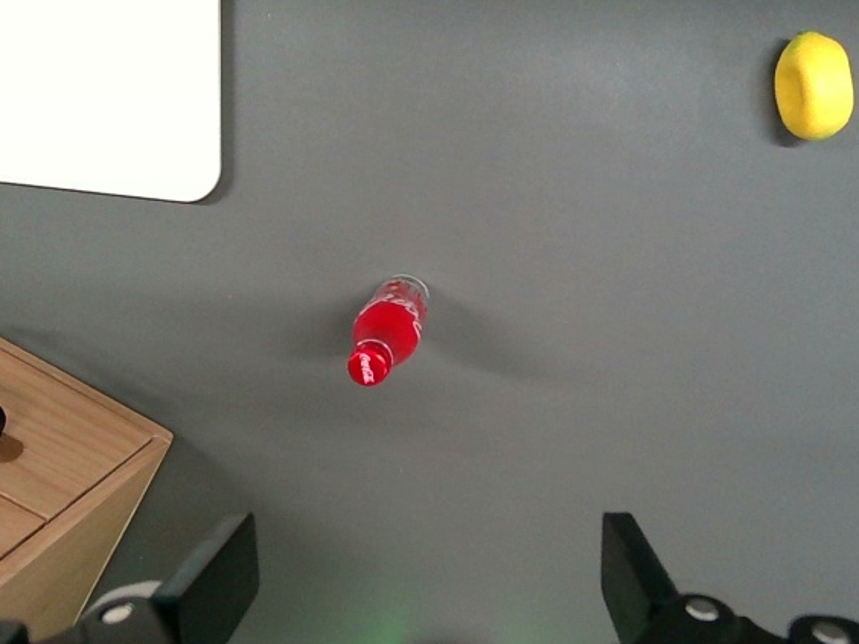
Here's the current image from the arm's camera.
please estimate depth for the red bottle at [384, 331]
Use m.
0.429 m
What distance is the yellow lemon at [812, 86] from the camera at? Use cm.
47.1 cm
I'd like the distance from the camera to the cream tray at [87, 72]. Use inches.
20.6 in
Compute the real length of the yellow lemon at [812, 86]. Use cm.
8.8 cm
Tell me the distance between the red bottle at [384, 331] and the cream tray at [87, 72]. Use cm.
37.5 cm
